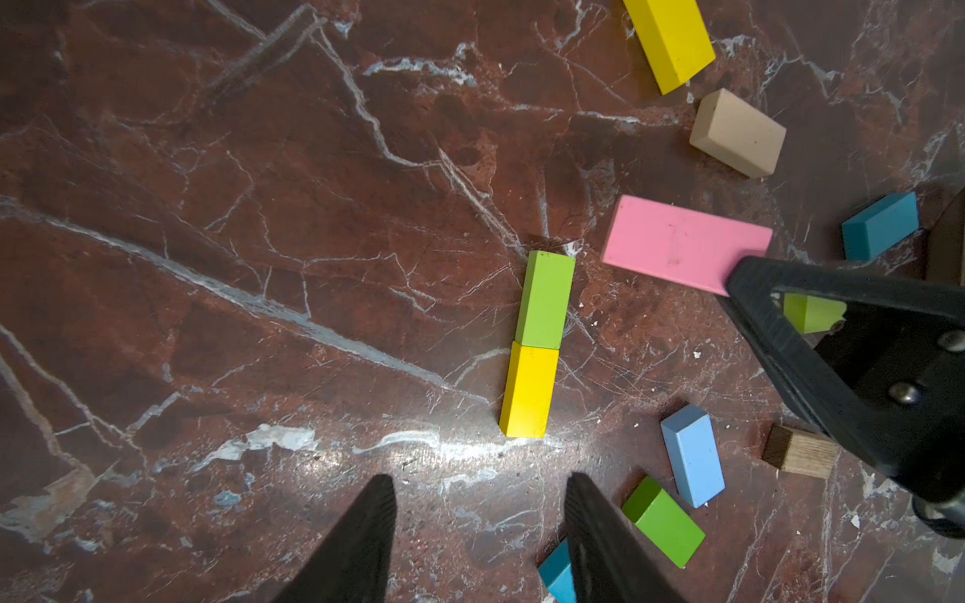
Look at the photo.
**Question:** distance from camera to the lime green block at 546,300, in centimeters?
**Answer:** 18.8 centimeters

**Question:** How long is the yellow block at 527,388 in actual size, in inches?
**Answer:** 1.9 inches

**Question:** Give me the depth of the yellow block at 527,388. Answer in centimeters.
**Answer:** 19.1 centimeters

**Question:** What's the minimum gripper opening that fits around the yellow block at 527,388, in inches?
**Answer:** 1.1 inches

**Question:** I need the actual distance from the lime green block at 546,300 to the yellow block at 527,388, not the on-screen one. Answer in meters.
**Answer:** 0.048 meters

